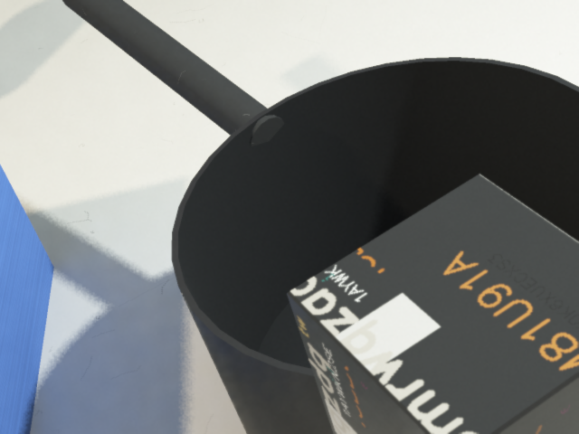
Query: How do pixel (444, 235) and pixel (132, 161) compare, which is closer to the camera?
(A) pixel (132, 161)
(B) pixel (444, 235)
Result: (B)
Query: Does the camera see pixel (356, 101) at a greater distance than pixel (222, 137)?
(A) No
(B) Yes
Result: (A)
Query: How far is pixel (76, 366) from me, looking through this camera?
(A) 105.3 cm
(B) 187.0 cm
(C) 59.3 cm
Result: (C)
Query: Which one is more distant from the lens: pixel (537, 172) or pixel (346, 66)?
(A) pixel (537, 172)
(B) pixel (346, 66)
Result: (B)
